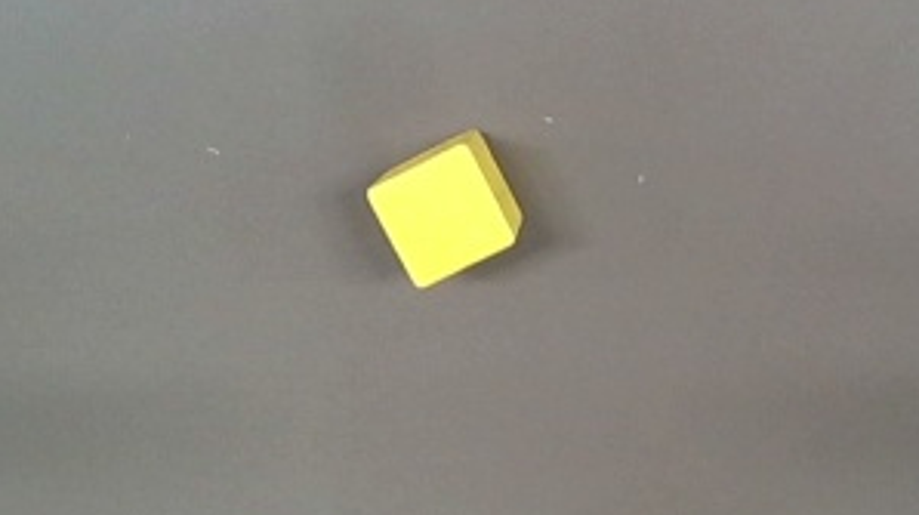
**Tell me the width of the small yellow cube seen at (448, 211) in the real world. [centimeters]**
5.5

